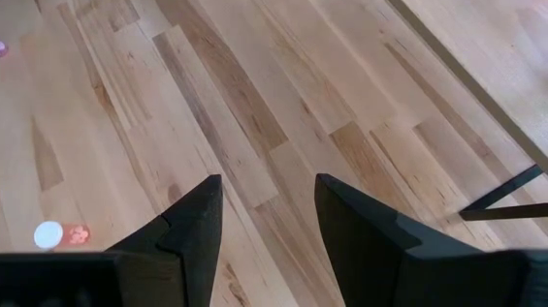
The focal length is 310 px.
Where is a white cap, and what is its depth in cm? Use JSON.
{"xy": [48, 230], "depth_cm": 31.3}
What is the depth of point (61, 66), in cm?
44.3
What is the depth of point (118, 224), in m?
0.370
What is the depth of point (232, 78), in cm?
41.8
